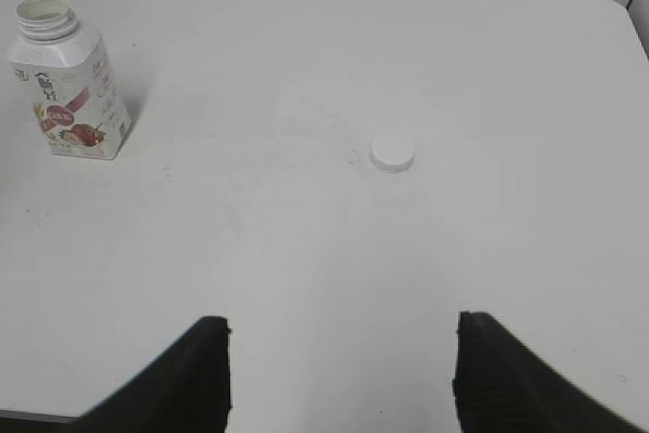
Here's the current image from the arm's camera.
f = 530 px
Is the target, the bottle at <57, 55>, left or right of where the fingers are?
left
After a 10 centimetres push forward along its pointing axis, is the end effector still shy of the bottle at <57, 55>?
yep
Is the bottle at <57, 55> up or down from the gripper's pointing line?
up
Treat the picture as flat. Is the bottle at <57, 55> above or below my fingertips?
above
